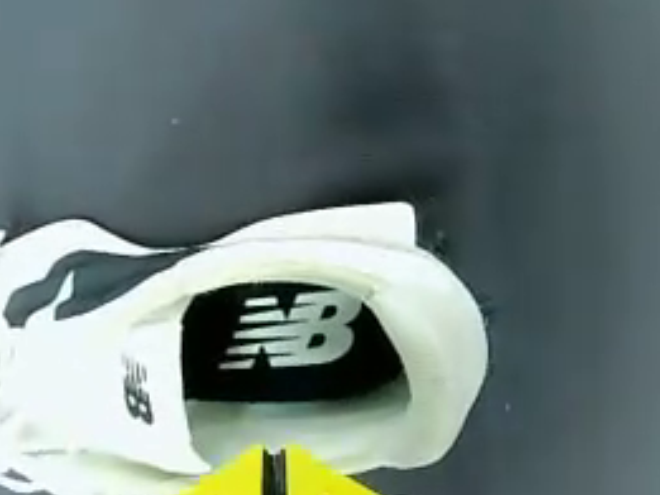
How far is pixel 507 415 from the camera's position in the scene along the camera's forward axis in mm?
244

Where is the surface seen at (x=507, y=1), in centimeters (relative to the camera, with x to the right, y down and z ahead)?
(8.5, -11.4, 22.1)

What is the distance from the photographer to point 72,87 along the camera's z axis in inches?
9.21

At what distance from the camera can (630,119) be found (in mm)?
224

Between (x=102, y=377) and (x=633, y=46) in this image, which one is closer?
(x=102, y=377)

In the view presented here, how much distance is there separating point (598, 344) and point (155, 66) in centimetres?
25.2

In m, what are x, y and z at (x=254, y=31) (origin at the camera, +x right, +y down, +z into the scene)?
(-0.033, -0.099, 0.228)

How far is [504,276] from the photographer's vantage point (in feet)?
0.774

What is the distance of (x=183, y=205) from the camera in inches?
9.40

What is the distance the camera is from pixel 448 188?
23.3cm

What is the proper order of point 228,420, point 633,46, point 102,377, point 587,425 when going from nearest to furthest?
point 102,377, point 228,420, point 633,46, point 587,425

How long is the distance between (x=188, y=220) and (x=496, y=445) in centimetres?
18.6

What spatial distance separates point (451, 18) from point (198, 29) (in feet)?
0.382

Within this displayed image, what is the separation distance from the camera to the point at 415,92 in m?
0.228

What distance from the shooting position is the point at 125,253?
225 mm

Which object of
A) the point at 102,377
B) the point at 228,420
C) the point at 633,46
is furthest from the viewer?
the point at 633,46

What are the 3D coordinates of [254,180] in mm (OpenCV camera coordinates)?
(-34, -30, 236)

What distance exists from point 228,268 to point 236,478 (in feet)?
0.234

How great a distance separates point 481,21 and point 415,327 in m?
0.156

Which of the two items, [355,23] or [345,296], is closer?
[345,296]

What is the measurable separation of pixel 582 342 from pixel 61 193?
10.50 inches

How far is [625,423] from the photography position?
0.794ft

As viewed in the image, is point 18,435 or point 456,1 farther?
point 456,1
